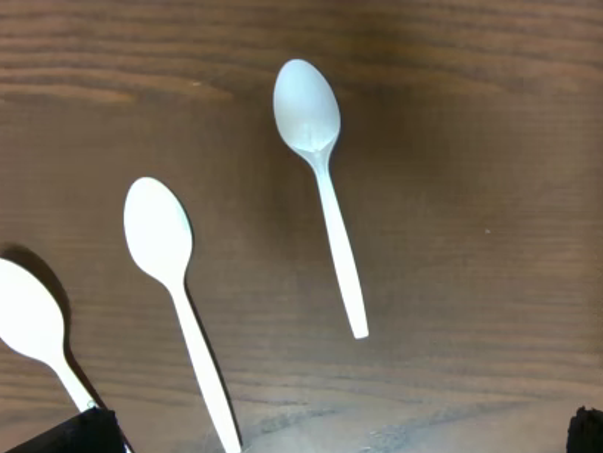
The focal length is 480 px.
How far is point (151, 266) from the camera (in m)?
0.278
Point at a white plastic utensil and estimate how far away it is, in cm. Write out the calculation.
Pixel: (302, 96)
Edge pixels: (293, 59), (362, 337)
Size in pixels = sqrt((362 - 293)^2 + (337 - 59)^2) = 286 px
Actual size ≈ 16.9 cm
Depth = focal length * actual size / size in pixels = 480 * 16.9 / 286 = 28.4 cm
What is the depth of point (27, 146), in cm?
28.5
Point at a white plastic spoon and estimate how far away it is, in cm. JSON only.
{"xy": [18, 303], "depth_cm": 27.0}
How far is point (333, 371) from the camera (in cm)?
27.5
